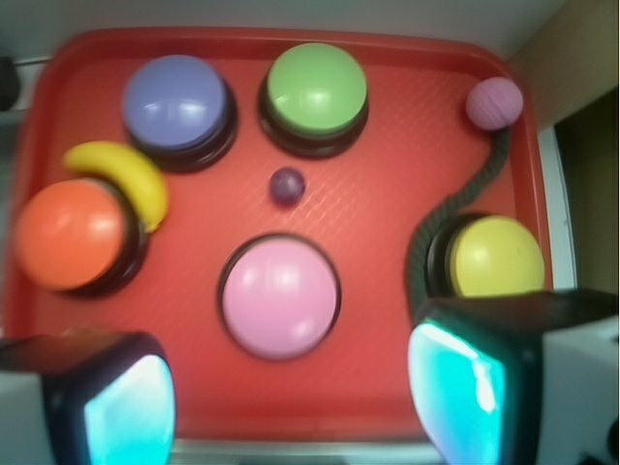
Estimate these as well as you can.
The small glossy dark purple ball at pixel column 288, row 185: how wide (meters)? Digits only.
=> 0.025
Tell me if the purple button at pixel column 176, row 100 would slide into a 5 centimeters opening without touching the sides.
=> no
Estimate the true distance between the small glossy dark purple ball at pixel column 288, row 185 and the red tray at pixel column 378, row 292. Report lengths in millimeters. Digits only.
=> 103
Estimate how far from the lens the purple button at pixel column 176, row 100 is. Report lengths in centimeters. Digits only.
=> 22.0
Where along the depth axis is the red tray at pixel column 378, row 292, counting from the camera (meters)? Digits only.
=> 0.238
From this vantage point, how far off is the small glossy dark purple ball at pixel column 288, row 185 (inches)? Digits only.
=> 8.9
